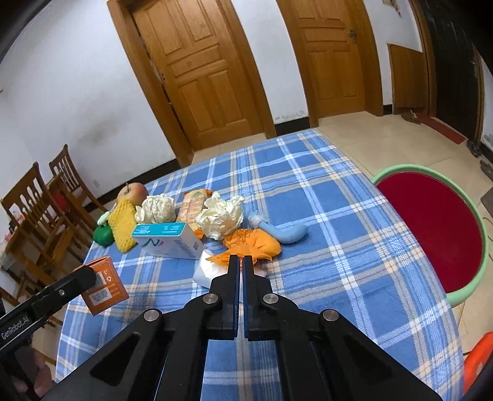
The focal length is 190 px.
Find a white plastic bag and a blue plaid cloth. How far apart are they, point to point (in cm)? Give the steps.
White plastic bag: at (221, 217), depth ≈ 20.6 cm
Blue plaid cloth: at (360, 263), depth ≈ 15.4 cm
Offset across the image ≈ 14.3 cm
Depth offset = 20.6 − 15.4 = 5.2 cm
Distance = √(offset across the image² + depth offset²) = √(14.3² + 5.2²) = 15.2 cm
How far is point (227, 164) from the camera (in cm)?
37.4
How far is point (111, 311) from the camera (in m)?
0.192
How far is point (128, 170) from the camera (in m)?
1.767
